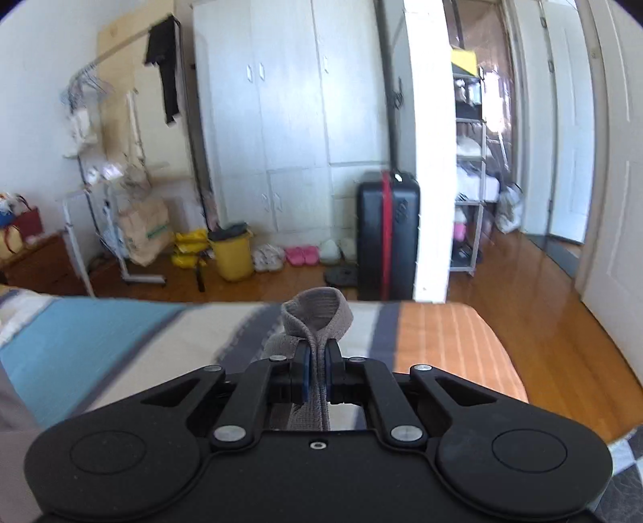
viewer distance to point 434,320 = 14 inches.
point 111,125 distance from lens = 61 inches.
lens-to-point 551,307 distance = 41 inches.
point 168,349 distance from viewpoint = 14 inches.
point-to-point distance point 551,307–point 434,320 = 44 inches.
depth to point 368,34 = 46 inches.
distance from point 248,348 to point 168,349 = 4 inches.
